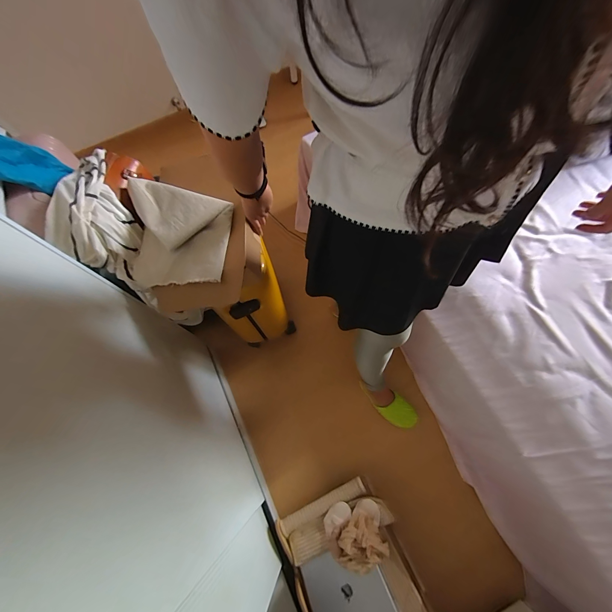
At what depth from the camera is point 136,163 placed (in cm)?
81.2

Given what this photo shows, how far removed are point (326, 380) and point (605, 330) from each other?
0.892 metres

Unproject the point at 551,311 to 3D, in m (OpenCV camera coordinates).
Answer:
(0.661, 0.016, 0.797)

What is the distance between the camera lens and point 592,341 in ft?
2.509

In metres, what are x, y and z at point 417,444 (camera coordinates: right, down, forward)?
(0.415, 0.516, 1.103)

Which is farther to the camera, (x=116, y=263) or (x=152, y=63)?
(x=152, y=63)

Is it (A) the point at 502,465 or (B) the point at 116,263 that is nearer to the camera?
(B) the point at 116,263

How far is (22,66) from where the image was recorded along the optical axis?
30.74 inches

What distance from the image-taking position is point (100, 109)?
1.126m

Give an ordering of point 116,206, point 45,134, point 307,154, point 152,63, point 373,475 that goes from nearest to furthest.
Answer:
point 116,206 < point 45,134 < point 373,475 < point 307,154 < point 152,63

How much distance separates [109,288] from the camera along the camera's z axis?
0.626 metres

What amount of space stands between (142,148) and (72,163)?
1.994 feet

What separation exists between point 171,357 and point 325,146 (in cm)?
72.7

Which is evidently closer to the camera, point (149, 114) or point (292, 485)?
point (292, 485)

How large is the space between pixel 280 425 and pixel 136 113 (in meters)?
1.585

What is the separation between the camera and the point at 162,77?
1.536 meters

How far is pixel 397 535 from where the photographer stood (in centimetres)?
91.8

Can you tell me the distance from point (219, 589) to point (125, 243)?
76.6cm

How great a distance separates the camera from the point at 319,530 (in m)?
0.925

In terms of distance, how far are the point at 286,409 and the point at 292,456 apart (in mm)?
175

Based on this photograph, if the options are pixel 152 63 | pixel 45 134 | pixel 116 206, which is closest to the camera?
pixel 116 206

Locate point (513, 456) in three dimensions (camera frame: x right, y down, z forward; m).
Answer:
(0.587, 0.425, 0.835)

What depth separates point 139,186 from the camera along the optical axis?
75.6 cm
